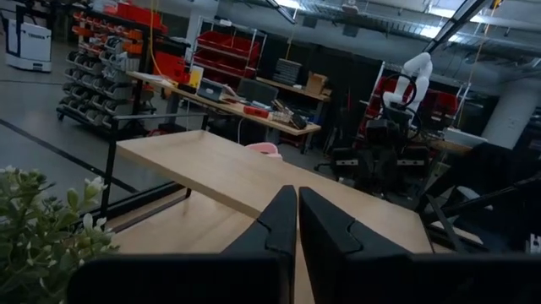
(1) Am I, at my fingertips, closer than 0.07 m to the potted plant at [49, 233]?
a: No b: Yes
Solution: a
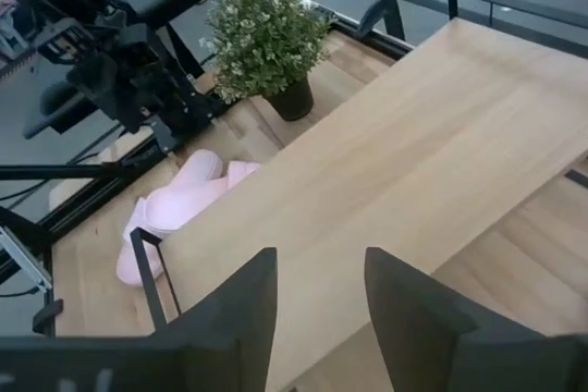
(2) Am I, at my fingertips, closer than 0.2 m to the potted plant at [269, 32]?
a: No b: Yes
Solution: a
